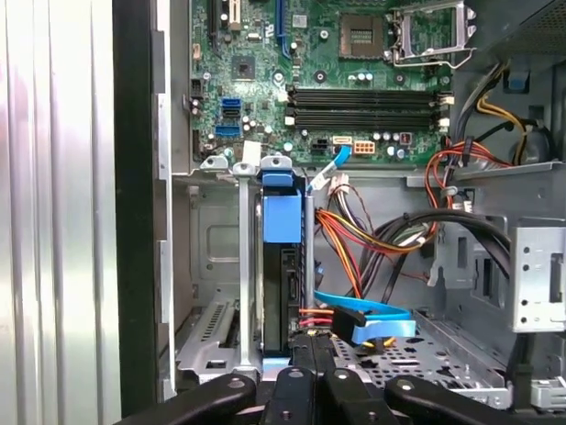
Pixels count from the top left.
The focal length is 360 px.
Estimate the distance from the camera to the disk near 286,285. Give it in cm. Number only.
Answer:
20.8
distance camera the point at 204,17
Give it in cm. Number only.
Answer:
33.2
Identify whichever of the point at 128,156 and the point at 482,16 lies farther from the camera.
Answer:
point at 482,16
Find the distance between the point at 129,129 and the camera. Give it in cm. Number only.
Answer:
18.1
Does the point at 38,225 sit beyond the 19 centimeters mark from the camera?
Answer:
yes
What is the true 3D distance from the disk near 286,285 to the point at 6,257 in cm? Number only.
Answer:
30.7
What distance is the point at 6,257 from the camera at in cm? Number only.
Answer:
35.1
